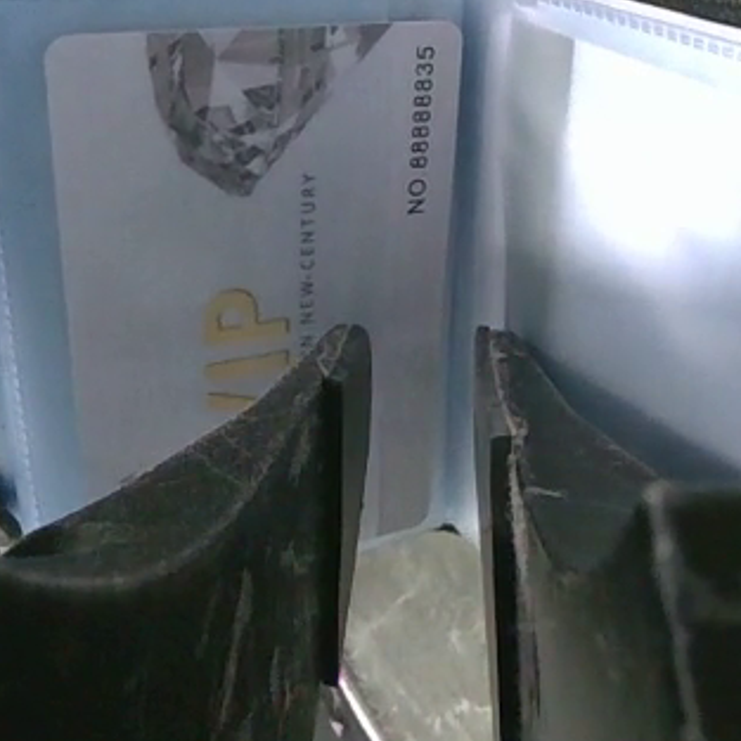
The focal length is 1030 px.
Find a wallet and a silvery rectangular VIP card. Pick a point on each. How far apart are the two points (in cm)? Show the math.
Wallet: pixel (181, 150), depth ≈ 12.7 cm
Silvery rectangular VIP card: pixel (252, 143), depth ≈ 13.0 cm
Gap across the image ≈ 0.8 cm
Depth gap = 13.0 - 12.7 = 0.3 cm
Straight-line distance = sqrt(gap across the image^2 + depth gap^2) = sqrt(0.8^2 + 0.3^2) = 0.9 cm
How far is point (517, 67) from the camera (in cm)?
13.2
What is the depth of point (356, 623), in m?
0.241
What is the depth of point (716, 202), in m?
0.110
